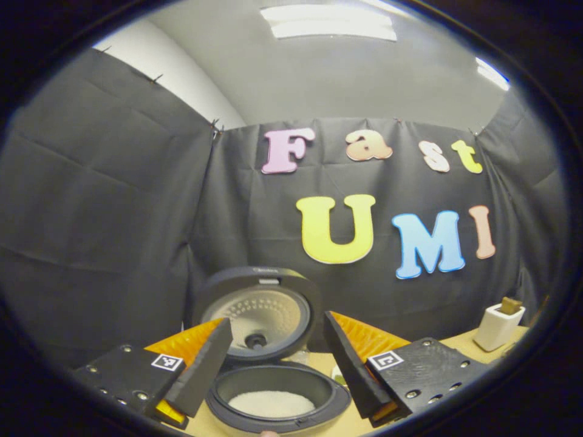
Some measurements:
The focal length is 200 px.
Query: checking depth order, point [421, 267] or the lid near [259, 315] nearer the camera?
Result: lid near [259, 315]
